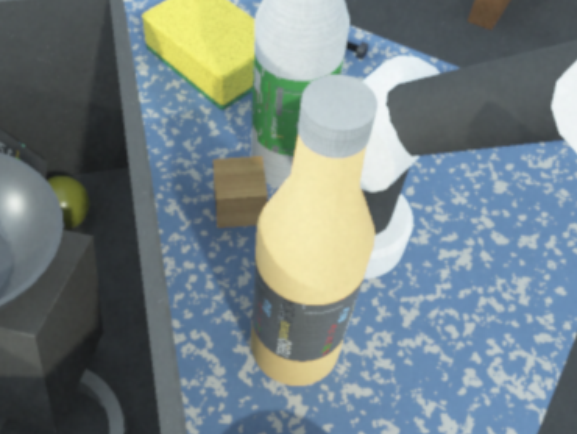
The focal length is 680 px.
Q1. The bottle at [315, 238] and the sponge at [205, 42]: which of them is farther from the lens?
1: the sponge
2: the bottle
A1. 1

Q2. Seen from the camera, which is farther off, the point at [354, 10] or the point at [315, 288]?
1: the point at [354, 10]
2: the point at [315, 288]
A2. 1

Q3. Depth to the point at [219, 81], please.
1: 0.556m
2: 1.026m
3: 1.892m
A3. 1

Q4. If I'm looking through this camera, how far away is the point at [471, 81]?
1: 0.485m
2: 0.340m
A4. 2

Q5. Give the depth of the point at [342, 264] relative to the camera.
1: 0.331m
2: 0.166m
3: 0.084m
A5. 1

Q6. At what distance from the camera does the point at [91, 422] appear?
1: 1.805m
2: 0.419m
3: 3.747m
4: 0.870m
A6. 2

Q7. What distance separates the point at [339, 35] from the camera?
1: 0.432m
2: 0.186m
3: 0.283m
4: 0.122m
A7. 1

